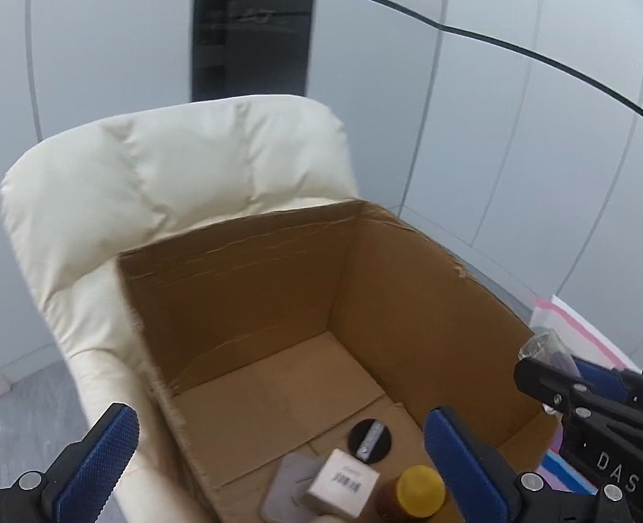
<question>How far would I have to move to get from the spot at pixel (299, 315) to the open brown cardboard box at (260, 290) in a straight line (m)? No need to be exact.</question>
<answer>0.09 metres</answer>
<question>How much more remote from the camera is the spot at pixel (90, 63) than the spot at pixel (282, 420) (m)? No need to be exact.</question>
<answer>0.15 metres</answer>
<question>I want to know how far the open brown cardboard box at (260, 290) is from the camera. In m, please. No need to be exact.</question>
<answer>0.38 metres</answer>
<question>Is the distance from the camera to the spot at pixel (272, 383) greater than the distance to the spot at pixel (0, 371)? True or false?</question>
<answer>false</answer>
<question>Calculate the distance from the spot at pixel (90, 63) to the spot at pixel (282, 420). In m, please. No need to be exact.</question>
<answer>0.78 metres</answer>
